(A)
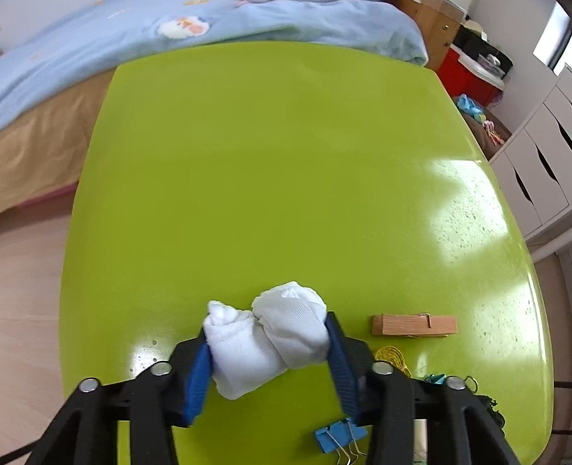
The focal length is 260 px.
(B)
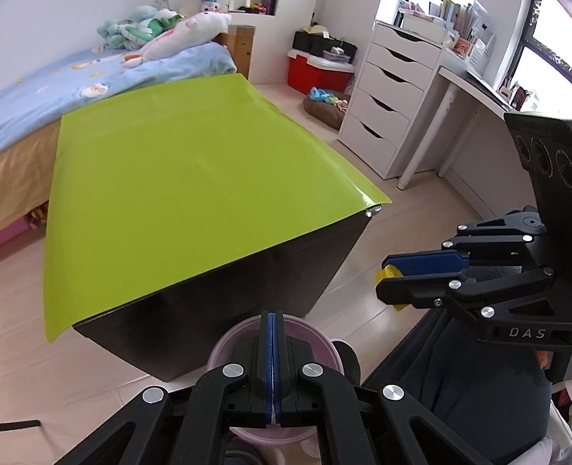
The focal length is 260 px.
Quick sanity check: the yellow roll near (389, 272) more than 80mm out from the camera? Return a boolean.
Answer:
True
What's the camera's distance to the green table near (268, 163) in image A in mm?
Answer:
About 179mm
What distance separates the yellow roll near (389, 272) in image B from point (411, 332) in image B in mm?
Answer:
About 198mm
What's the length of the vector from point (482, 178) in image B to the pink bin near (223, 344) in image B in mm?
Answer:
About 1520mm
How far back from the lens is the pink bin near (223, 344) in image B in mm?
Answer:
About 344mm
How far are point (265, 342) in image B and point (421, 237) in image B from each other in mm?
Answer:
About 1001mm
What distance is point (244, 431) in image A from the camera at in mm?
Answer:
About 101mm
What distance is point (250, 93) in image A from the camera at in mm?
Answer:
About 219mm
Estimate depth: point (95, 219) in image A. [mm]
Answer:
About 145mm
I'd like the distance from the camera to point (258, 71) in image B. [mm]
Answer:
About 1631mm
